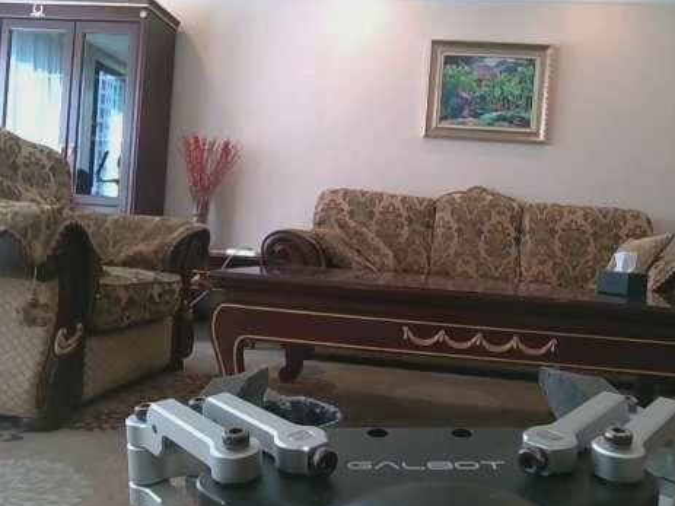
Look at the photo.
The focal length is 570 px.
How far is the surface at x=545, y=155 from me, looking through this camera, in m? Leave out the unit.
=> 3.60
What's the depth to the surface at x=669, y=190, in m? Leave out the unit.
=> 3.44
camera to the surface at x=47, y=110 distance pls
Give it in m. Leave out the unit.
=> 3.84
The surface at x=365, y=235 or the surface at x=15, y=48: which one is farther away from the camera?
=> surface at x=15, y=48
The surface at x=653, y=279 — depth, in m? Leave out the unit.
=> 2.65
How far does the camera sit from the surface at x=306, y=255, in m? Leave out the unit.
=> 2.96
